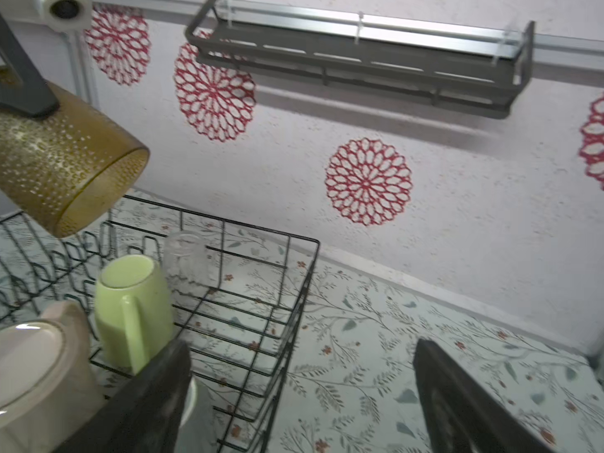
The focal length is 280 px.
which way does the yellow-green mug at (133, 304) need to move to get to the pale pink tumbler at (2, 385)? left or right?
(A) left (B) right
(A) left
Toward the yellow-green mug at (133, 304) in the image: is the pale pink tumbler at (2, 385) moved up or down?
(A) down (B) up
(B) up
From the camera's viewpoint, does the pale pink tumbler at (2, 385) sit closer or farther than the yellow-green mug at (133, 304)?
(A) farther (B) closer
(B) closer
